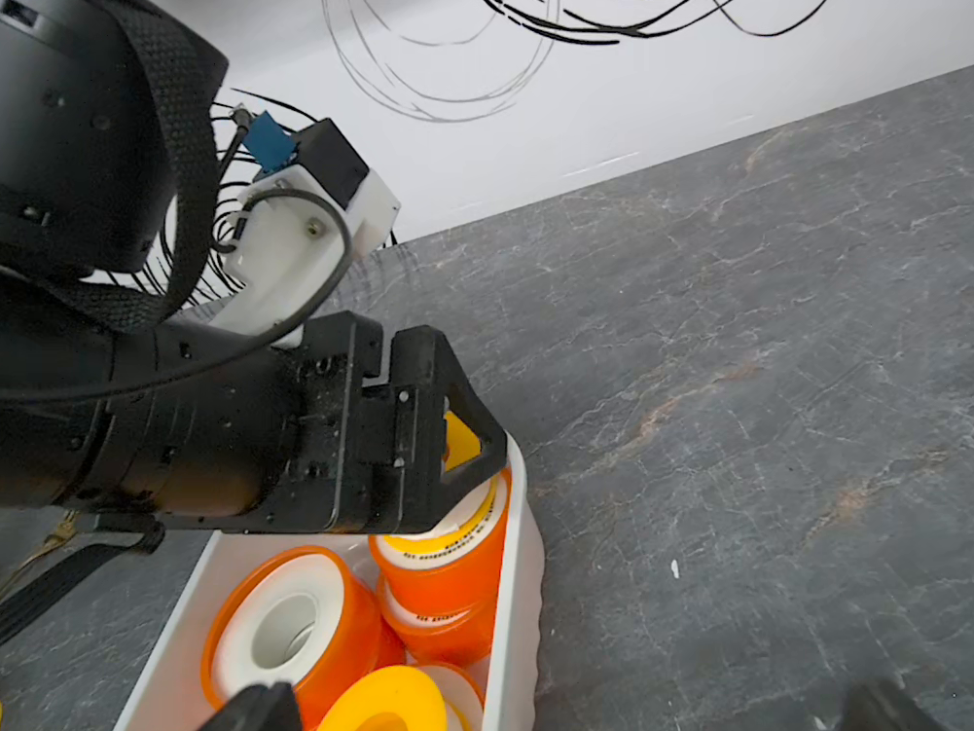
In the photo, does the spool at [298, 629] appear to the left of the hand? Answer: yes
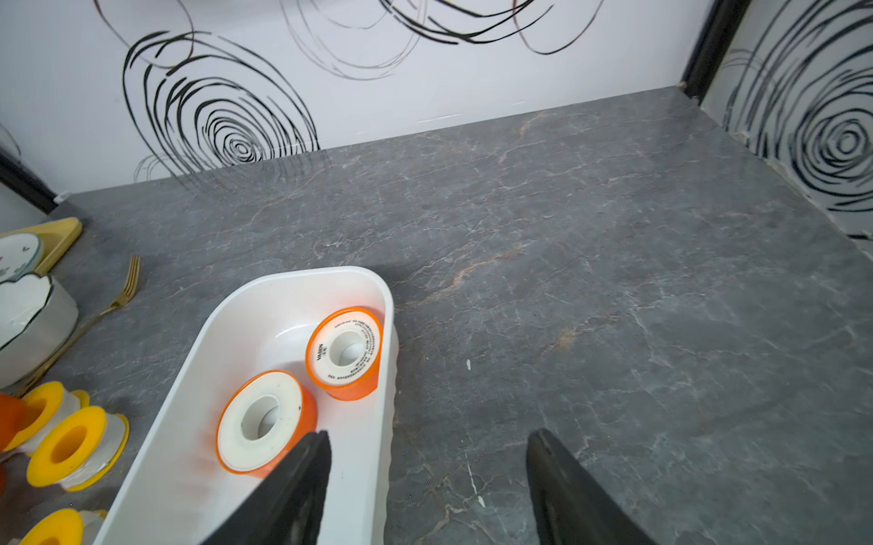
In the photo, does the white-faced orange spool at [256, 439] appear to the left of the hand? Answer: yes
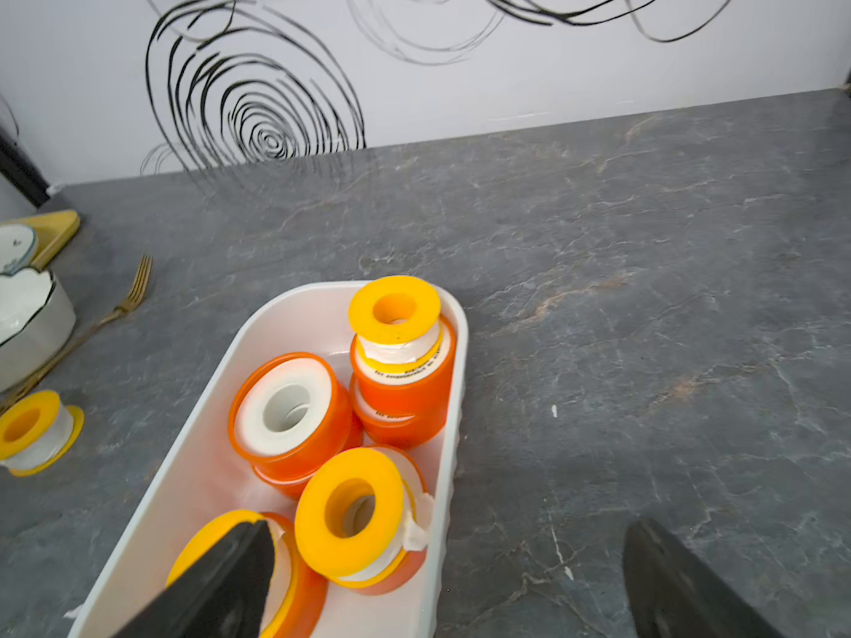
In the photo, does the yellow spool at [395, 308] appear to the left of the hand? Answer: yes
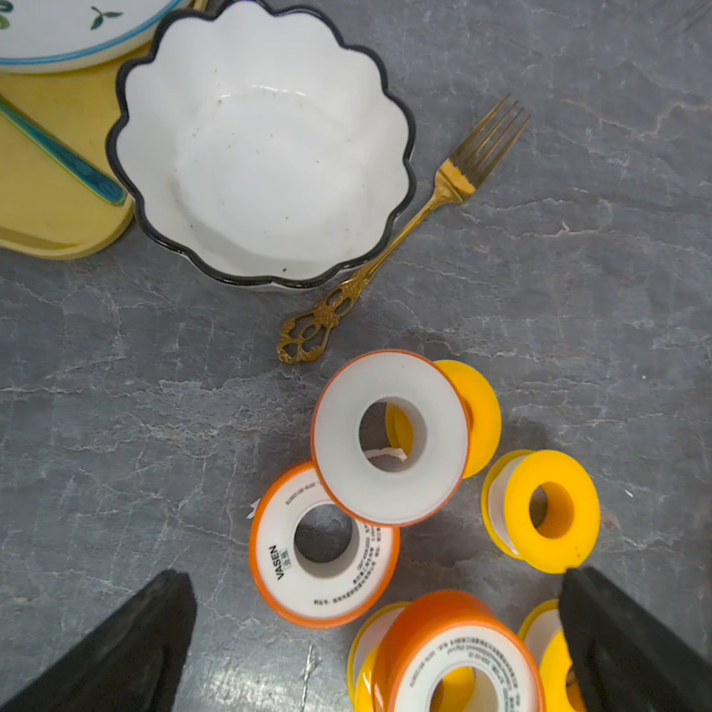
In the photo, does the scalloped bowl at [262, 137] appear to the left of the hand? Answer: yes
